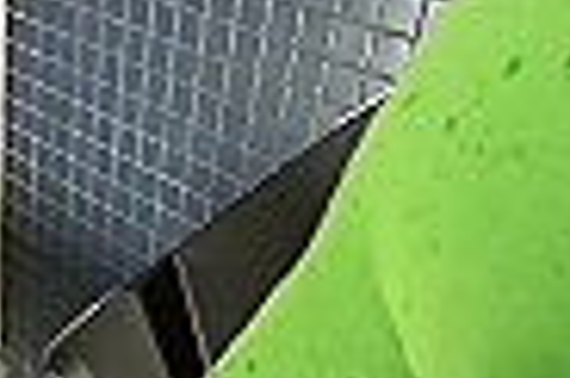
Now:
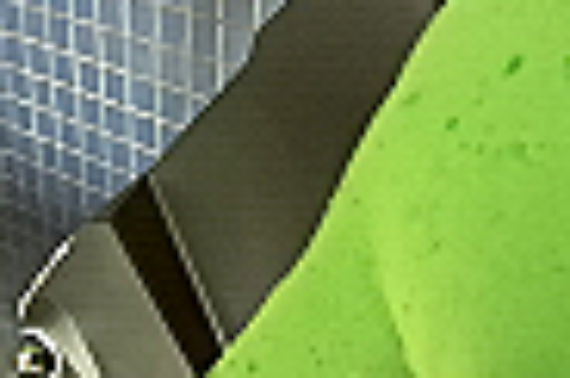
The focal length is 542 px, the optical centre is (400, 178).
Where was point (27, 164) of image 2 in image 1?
[57, 208]
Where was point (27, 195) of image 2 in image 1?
[53, 237]
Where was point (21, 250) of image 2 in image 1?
[37, 286]
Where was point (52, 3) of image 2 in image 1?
[105, 75]
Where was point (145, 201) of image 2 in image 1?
[168, 275]
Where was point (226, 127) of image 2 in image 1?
[245, 225]
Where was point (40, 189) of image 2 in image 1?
[66, 232]
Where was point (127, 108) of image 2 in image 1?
[157, 174]
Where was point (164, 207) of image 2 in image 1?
[183, 282]
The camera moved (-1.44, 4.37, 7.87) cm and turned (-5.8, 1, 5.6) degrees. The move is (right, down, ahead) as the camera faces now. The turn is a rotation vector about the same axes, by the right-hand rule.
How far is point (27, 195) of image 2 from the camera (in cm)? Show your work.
Match in image 1: (53, 237)
Lens distortion: small
With the camera's turn undone = (53, 237) rotated by (5.8, -1, -5.6) degrees = (48, 216)
Parallax in x = 48 - 27 = 21 px
Pixels from centre = 48 - 400 = -352 px
Depth = (focal length * move right - pixels from centre * move ahead) / parallax = (542 * (-1.44) - (-352) * 7.87) / 21 = (-780.48 - (-2770.24)) / 21 = 1989.76 / 21 = 94.8 cm
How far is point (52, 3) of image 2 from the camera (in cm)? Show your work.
Match in image 1: (105, 75)
Lens distortion: small
With the camera's turn undone = (105, 75) rotated by (5.8, -1, -5.6) degrees = (74, 47)
Parallax in y = 47 - 3 = 44 px
Pixels from centre = 47 - 178 = -131 px
Depth = (focal length * move down - pixels from centre * move ahead) / parallax = (542 * 4.37 - (-131) * 7.87) / 44 = (2368.54 - (-1030.97)) / 44 = 3399.51 / 44 = 77.3 cm
